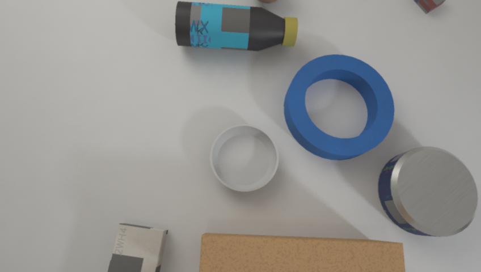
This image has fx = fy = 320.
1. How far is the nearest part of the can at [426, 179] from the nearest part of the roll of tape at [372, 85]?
2 centimeters
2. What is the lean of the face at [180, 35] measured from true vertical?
25°
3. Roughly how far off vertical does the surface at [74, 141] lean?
90°
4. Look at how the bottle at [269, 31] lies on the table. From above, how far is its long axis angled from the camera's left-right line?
3°
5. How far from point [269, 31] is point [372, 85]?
12 centimeters
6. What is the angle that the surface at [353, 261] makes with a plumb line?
90°
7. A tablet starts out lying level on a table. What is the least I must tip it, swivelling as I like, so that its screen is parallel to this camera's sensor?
16°
